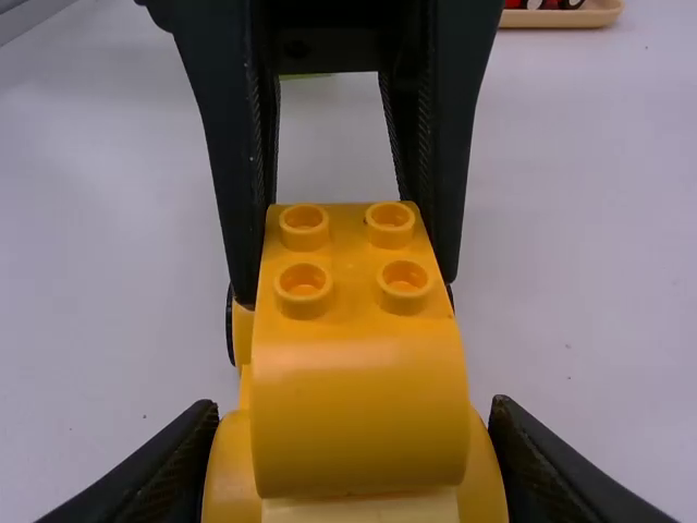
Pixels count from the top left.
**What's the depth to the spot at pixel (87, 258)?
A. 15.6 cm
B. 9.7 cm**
A

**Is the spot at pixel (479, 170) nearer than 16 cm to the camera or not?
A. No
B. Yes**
A

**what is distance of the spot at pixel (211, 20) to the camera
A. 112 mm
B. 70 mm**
B

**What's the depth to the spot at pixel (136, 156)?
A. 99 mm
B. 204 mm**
B

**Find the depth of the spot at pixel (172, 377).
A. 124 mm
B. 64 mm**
A

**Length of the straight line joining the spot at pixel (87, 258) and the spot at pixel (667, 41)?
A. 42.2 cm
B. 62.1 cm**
A

